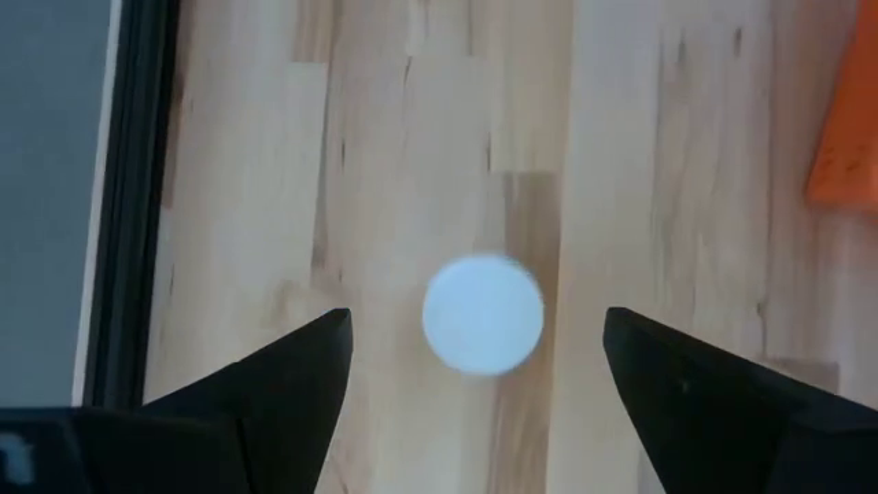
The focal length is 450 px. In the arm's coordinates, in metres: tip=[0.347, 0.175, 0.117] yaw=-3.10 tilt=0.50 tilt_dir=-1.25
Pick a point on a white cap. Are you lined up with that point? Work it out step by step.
White cap: at (483, 301)
Where the gripper would land: (493, 322)
Offset right in the image: about -0.004 m
Offset up in the image: about 0.007 m
Image right, in the arm's axes = (cos(yaw), sin(yaw)) = (cos(-3.10), sin(-3.10)) = (-0.999, -0.042)
Image up, in the arm's axes = (-sin(yaw), cos(yaw)) = (0.042, -0.999)
Move = offset right * image right + offset up * image up = -0.004 * (-0.999, -0.042) + 0.007 * (0.042, -0.999) = (0.004, -0.007) m
Goal = tip + move = (0.347, 0.175) + (0.004, -0.007) = (0.351, 0.168) m
Distance to move = sqrt(0.004^2 + (-0.007)^2) = 0.008 m
Lined up (within 0.02 m)? 0.008 < 0.02, so yes
